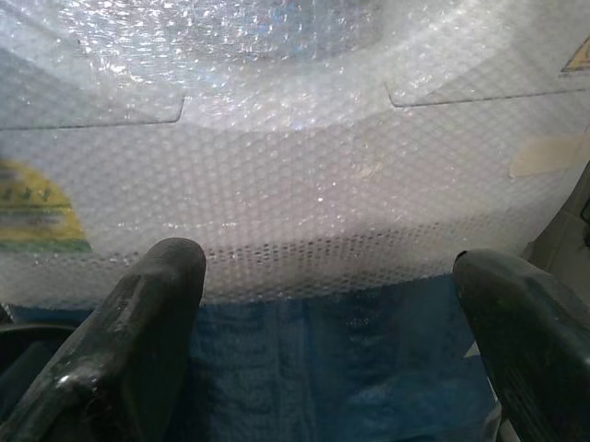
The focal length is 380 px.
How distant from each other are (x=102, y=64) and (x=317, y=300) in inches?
10.36

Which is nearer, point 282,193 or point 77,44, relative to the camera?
point 77,44

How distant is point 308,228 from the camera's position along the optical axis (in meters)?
0.305

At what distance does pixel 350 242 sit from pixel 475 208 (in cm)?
11.9

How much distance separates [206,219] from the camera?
28.5 cm

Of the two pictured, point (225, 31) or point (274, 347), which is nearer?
point (225, 31)

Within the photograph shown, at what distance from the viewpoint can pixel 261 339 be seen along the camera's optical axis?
1.227 ft

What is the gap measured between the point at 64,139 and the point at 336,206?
197 mm

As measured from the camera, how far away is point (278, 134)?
256 mm

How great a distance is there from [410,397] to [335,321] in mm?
157

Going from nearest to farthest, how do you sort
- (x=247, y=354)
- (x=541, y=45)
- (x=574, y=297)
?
(x=574, y=297), (x=541, y=45), (x=247, y=354)

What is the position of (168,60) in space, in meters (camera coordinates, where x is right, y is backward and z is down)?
(-0.079, -0.226, -0.099)

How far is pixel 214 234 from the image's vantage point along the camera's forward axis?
11.53 inches

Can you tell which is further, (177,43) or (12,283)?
(12,283)

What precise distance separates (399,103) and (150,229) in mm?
206

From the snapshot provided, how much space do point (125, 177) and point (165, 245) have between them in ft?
0.633

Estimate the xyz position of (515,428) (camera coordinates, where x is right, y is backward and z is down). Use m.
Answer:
(0.044, -0.075, 0.042)

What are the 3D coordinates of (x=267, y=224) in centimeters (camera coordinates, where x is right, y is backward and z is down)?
(-2.4, -29.4, 0.1)

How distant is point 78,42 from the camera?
217 mm

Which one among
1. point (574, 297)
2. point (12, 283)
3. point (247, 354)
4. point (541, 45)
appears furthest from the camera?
point (247, 354)

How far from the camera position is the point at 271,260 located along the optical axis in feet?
1.043

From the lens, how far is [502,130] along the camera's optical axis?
11.41 inches

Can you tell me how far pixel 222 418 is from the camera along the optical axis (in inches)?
16.11
